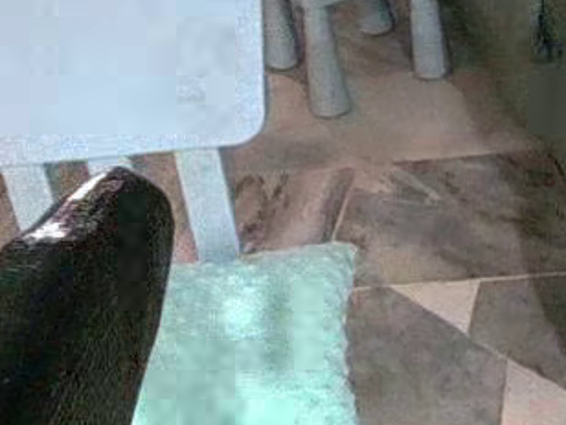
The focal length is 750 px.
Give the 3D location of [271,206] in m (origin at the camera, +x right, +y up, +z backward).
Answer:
(-0.017, 0.011, -1.333)

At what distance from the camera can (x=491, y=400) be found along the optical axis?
964 mm

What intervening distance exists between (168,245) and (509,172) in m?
1.254

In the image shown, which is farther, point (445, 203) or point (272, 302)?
point (445, 203)

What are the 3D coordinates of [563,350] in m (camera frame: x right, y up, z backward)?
(0.384, -0.188, -0.995)

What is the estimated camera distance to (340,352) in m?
0.636

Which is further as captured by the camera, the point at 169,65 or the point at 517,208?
the point at 517,208

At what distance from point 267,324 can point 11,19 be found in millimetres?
354

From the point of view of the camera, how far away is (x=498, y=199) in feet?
4.058

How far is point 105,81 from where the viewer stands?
0.691 meters

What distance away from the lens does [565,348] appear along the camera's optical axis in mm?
997

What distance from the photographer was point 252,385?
0.606m

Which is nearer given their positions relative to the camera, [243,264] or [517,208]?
[243,264]

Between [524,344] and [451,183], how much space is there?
363 mm

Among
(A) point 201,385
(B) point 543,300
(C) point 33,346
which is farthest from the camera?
(B) point 543,300

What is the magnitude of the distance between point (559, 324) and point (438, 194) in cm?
33.5

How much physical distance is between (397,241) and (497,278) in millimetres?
175

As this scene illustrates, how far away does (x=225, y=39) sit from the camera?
653 mm

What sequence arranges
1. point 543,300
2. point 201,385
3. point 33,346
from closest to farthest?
1. point 33,346
2. point 201,385
3. point 543,300

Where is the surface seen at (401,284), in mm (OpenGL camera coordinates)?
(184, -110, -1138)

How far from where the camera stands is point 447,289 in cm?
111.4

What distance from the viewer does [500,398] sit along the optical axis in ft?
3.161

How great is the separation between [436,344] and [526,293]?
0.162 meters
